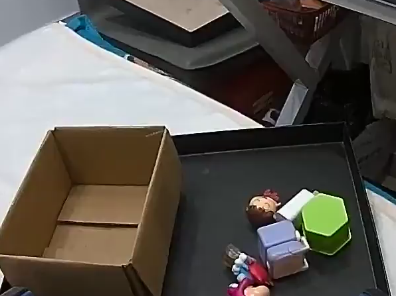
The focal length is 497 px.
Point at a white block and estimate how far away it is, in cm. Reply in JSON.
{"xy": [296, 204], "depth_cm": 53.4}
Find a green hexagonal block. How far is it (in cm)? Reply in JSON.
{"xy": [325, 222], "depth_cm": 49.0}
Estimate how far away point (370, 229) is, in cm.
50.9
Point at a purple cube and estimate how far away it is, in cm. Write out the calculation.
Pixel: (279, 244)
Edges: (272, 224), (293, 275)
Size in pixels = √((293 - 272)² + (275 - 224)²) = 55 px
True size ≈ 5.7 cm
Depth = focal length · true size / size in pixels = 497 · 5.7 / 55 = 51.5 cm
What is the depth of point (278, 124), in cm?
105.2
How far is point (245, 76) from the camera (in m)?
1.05
